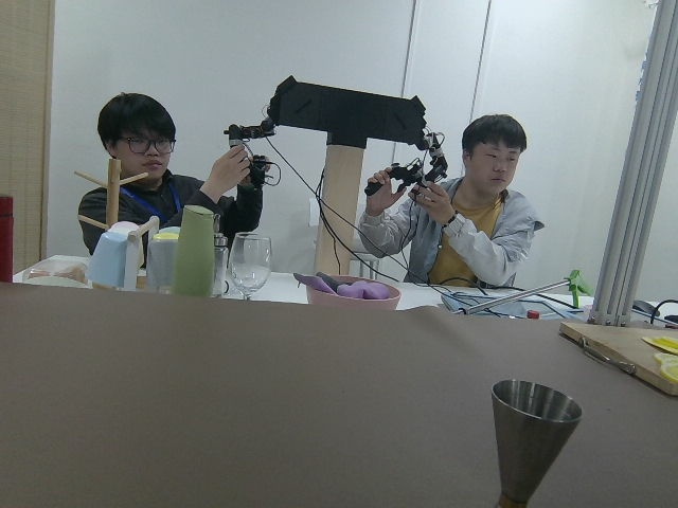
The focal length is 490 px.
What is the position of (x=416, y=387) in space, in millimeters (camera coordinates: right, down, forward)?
(85, 144, 542)

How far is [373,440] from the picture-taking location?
16.62 inches

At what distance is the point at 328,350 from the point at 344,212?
0.821 m

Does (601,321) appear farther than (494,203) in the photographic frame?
No

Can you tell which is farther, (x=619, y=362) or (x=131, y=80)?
(x=131, y=80)

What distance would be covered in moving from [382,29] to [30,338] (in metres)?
2.422

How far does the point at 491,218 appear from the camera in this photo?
1673mm

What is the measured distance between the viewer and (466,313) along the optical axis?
1111mm

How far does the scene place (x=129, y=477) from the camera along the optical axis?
13.25 inches

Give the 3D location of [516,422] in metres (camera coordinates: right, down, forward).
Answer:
(0.090, 0.085, 0.251)

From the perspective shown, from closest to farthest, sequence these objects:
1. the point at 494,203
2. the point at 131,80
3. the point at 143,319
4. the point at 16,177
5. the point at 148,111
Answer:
the point at 143,319, the point at 148,111, the point at 494,203, the point at 16,177, the point at 131,80

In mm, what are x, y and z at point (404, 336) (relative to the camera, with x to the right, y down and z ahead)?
(93, 114, 708)

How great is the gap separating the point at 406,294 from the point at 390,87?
62.09 inches

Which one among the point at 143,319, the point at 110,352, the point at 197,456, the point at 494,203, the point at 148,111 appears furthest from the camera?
the point at 494,203

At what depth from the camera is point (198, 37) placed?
238.9 cm

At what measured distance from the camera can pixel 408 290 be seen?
145.9 cm

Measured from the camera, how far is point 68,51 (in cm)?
230.1

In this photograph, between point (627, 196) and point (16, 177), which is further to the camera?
point (16, 177)

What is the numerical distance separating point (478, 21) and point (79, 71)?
2021 mm

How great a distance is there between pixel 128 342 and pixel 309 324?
24.6 centimetres

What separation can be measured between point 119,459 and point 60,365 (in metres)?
0.183

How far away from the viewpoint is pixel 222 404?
0.453 meters

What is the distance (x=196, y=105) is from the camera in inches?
96.75
